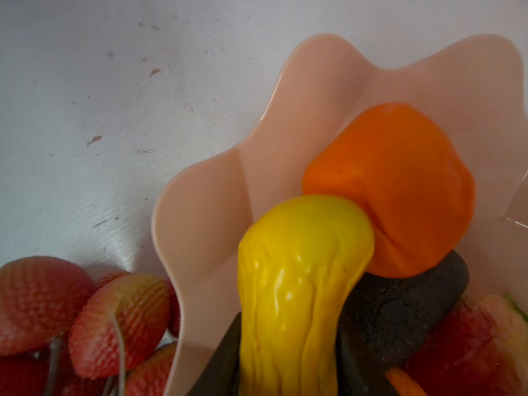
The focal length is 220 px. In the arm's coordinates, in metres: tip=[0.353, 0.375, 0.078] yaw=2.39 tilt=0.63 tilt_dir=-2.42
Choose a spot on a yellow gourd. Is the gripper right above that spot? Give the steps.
Yellow gourd: at (291, 274)
Where the gripper would land: (284, 323)
Offset right in the picture ≈ -0.001 m
Offset up in the picture ≈ 0.024 m
Picture right, in the arm's axes = (cos(yaw), sin(yaw)) = (cos(2.39), sin(2.39)) = (-0.731, 0.683)
Picture up, in the arm's axes = (-sin(yaw), cos(yaw)) = (-0.683, -0.731)
Move = offset right * picture right + offset up * picture up = -0.001 * (-0.731, 0.683) + 0.024 * (-0.683, -0.731) = (-0.016, -0.018) m
Target = tip + move = (0.353, 0.375) + (-0.016, -0.018) = (0.337, 0.357) m
Length of the move = sqrt((-0.016)^2 + (-0.018)^2) = 0.024 m
Lined up (within 0.02 m)? 0.024 >= 0.02, so no
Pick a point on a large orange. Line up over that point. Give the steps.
Large orange: at (394, 188)
Where the gripper would land: (284, 323)
Offset right in the picture ≈ 0.041 m
Offset up in the picture ≈ 0.051 m
Picture right, in the arm's axes = (cos(yaw), sin(yaw)) = (cos(2.39), sin(2.39)) = (-0.731, 0.683)
Picture up, in the arm's axes = (-sin(yaw), cos(yaw)) = (-0.683, -0.731)
Move = offset right * picture right + offset up * picture up = 0.041 * (-0.731, 0.683) + 0.051 * (-0.683, -0.731) = (-0.065, -0.009) m
Target = tip + move = (0.353, 0.375) + (-0.065, -0.009) = (0.288, 0.366) m
Length of the move = sqrt((-0.065)^2 + (-0.009)^2) = 0.066 m
Already lined up (within 0.02 m)? 0.066 >= 0.02, so no
